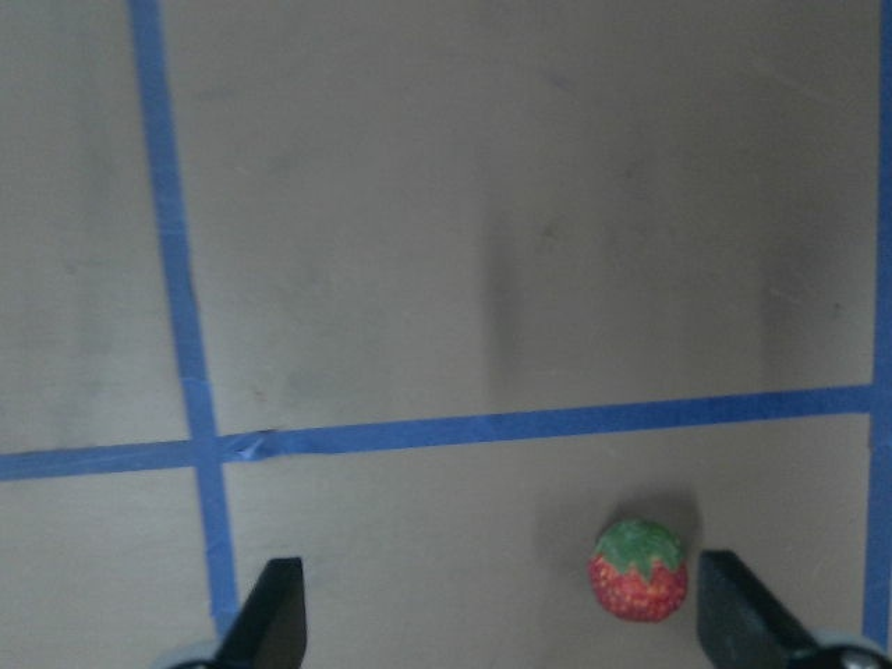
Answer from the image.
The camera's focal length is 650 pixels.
[request] check: width of the strawberry < 4.1 cm?
A: No
B: Yes
[reply] B
[request] Please compute the straight-line distance between the blue tape near [181, 307] and the strawberry near [636, 565].
A: 17.1 cm
B: 11.2 cm
[reply] A
[request] Quick one: depth of the strawberry?
A: 10.3 cm
B: 20.5 cm
[reply] B
